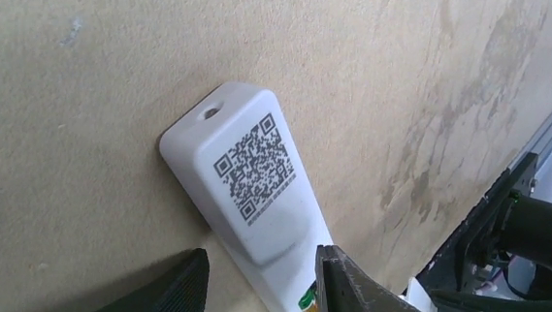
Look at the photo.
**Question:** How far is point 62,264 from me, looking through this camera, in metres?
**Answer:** 0.115

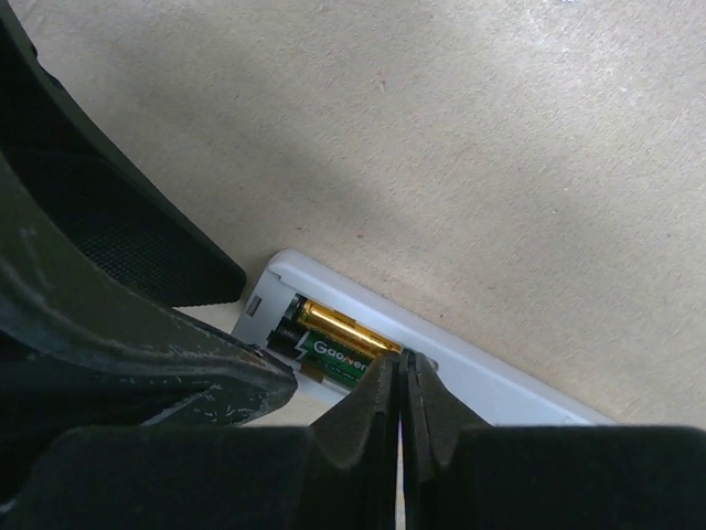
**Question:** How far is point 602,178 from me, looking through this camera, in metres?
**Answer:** 0.153

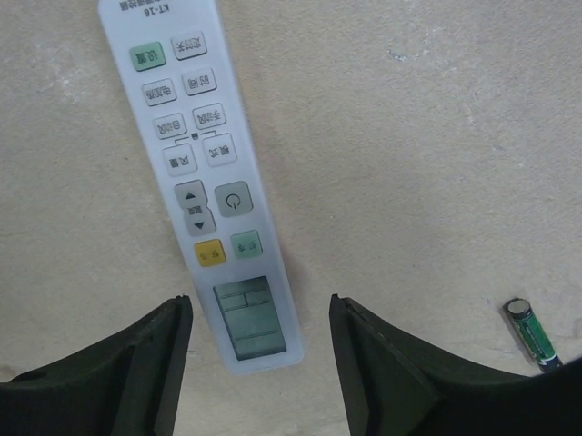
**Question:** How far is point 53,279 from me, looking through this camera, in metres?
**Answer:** 0.165

